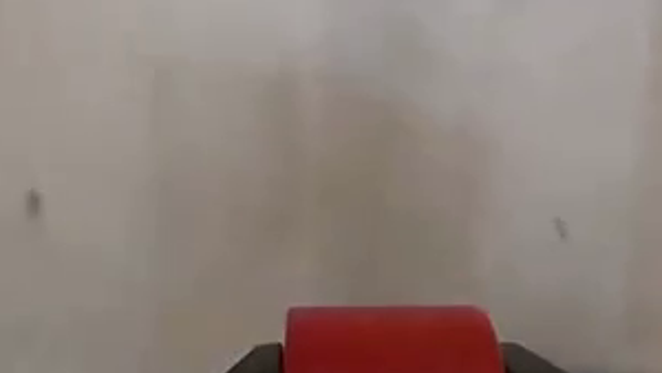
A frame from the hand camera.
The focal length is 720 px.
estimated depth of point (548, 246): 21 cm
viewer distance to point (69, 20): 20 cm
point (254, 208) depth: 21 cm
point (12, 186) camera depth: 21 cm
point (12, 186) to point (254, 208) dist: 7 cm
viewer distance to point (241, 305): 21 cm
